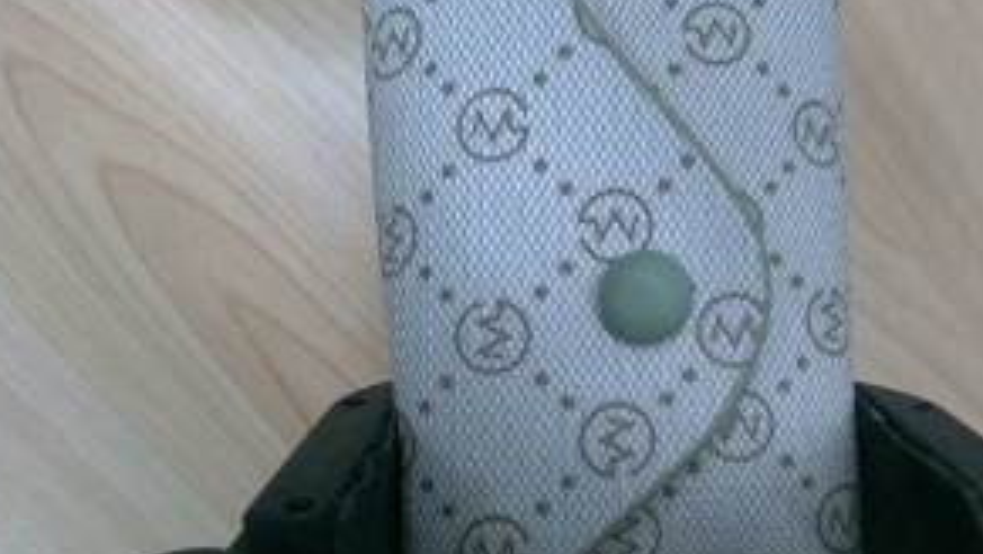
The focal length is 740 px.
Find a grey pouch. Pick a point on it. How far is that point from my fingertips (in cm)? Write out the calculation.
Where the fingertips would meet: at (621, 427), depth ~ 11.2 cm
Grey pouch: at (616, 319), depth ~ 8.2 cm
Ahead = object depth - fingertip depth = 8.2 - 11.2 = -3.0 cm
Right of the fingertips ~ -0.3 cm
Down from the fingertips ~ -1.4 cm
Straight-line distance = sqrt(ahead**2 + right**2 + down**2) = sqrt((-3.0)**2 + (-0.3)**2 + (-1.4)**2) = 3.3 cm
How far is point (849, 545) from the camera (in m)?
0.089
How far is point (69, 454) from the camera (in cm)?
15.7
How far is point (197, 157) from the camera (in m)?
0.161
